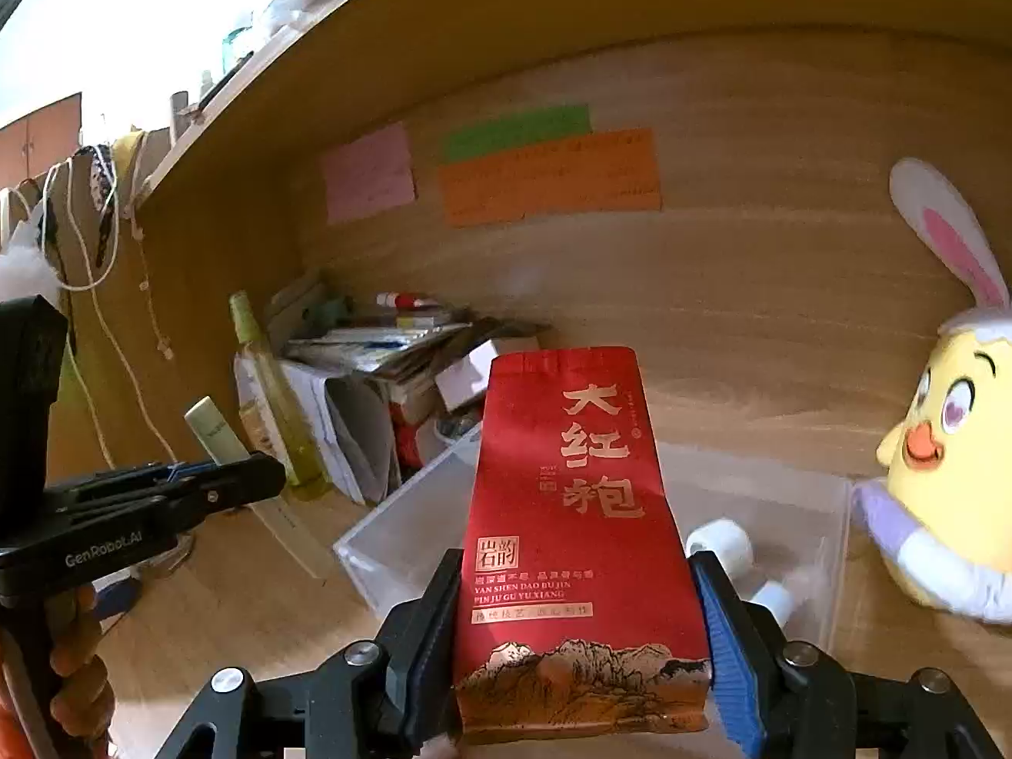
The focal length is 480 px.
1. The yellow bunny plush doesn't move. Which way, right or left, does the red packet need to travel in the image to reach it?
Right
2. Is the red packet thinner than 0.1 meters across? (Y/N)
Y
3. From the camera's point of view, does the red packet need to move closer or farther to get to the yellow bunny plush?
Farther
